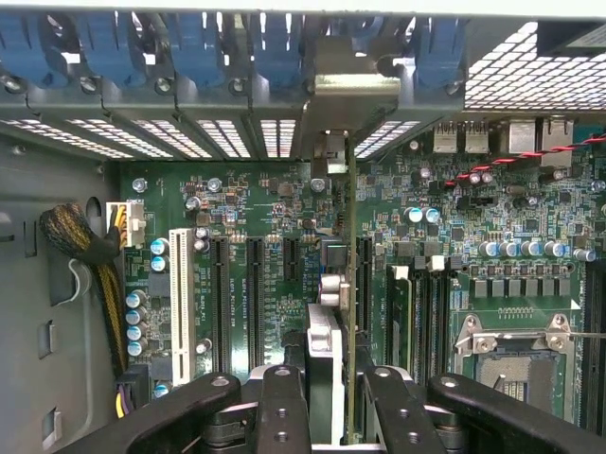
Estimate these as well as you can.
What's the camera's distance to the spot at pixel x=264, y=71?
around 3.7 in
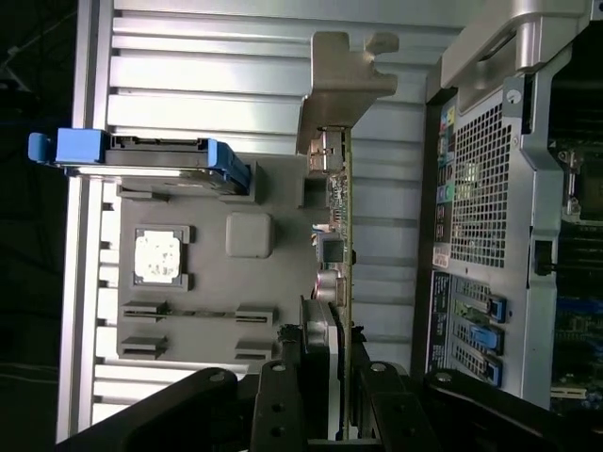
What's the camera's distance to the spot at pixel x=566, y=368?
around 14.0 in
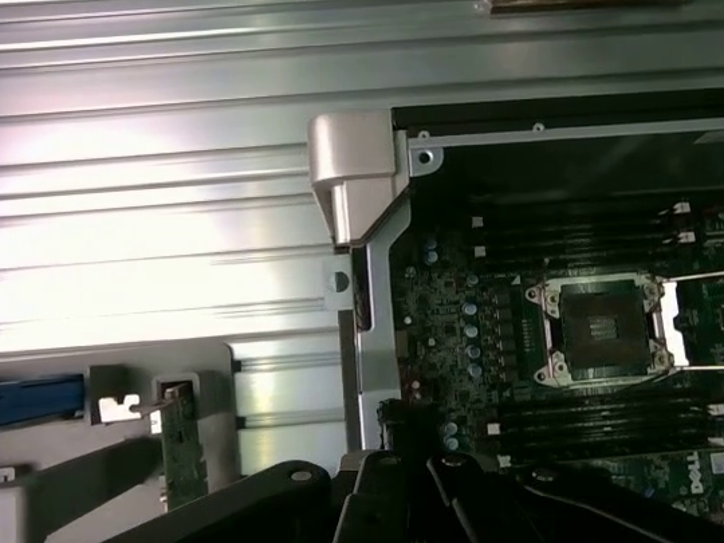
What's the camera's distance to the open CPU socket at x=602, y=327?
around 14.0 in
